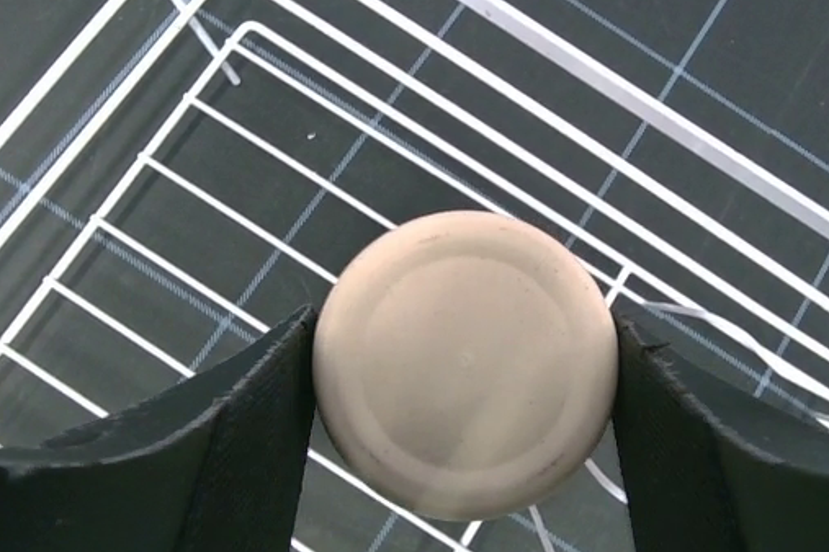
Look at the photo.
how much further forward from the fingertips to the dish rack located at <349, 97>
158 millimeters
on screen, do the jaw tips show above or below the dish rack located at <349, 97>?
Below
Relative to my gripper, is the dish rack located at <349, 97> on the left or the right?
Left
